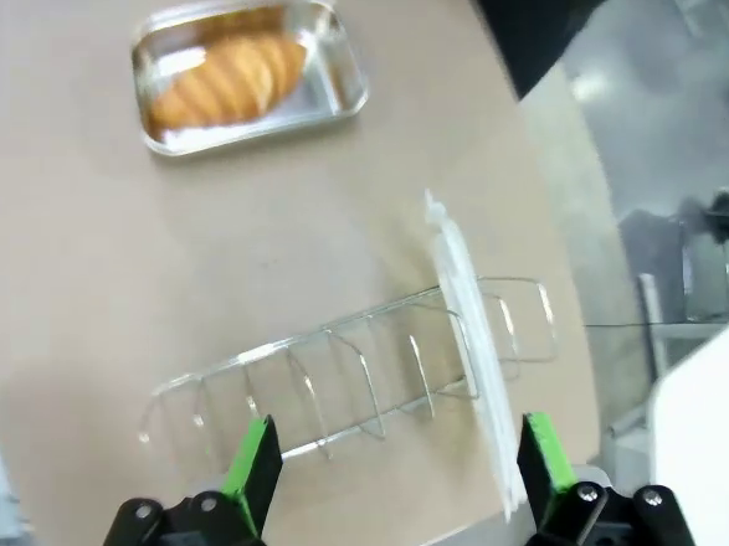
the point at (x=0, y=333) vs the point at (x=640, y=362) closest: the point at (x=0, y=333)
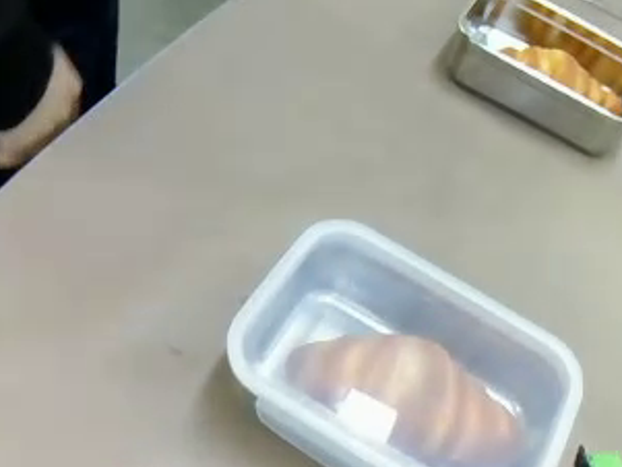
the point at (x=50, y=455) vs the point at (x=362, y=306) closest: the point at (x=50, y=455)
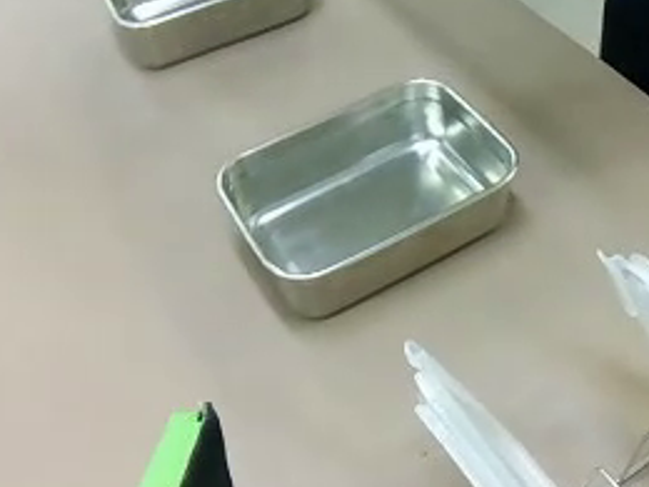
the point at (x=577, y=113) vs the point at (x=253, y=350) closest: the point at (x=253, y=350)
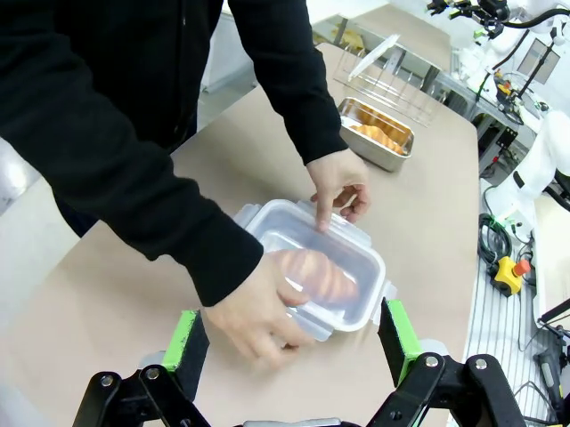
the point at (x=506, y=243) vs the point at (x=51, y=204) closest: the point at (x=506, y=243)
